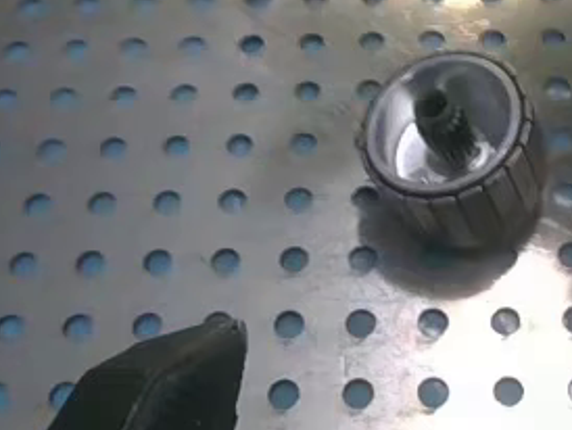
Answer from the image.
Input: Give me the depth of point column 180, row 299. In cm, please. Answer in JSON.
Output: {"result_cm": 18.1}
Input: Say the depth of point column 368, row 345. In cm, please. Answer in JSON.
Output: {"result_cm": 16.7}
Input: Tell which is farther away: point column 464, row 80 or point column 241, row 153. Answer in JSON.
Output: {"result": "point column 241, row 153"}
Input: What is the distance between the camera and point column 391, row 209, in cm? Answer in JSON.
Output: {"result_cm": 18.1}
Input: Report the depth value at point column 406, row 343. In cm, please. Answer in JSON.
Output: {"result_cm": 16.5}
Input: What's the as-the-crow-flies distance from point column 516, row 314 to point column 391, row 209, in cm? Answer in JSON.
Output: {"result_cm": 3.7}
